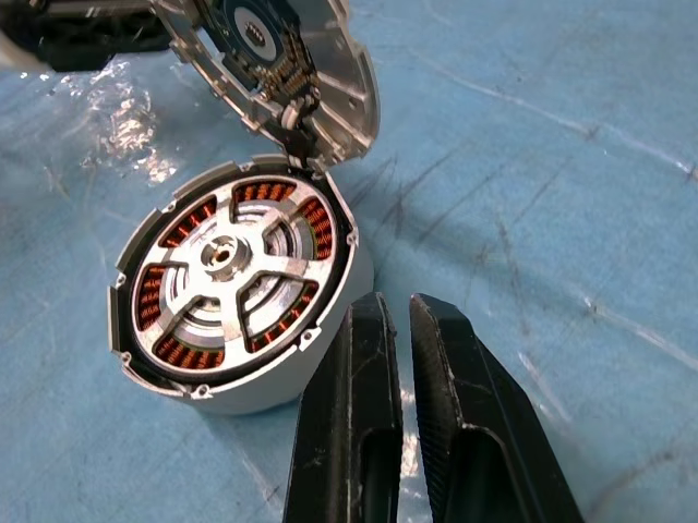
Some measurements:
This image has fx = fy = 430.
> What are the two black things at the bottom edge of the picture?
Gripper jaws
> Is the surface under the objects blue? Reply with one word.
Yes
> I want to know how far the silvery spoked rotor located at (227,263) is from pixel (353,71). I need it in millimetres. Answer in JSON.
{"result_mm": 72}
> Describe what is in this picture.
A round silver motor with a spoked face and copper-coloured windings sits on a scuffed blue surface. A metal cover or bracket with a dark arm attached is tilted up beside it at the top. Two black gripper jaws reach in from the bottom edge.
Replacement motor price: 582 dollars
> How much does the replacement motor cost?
582 dollars
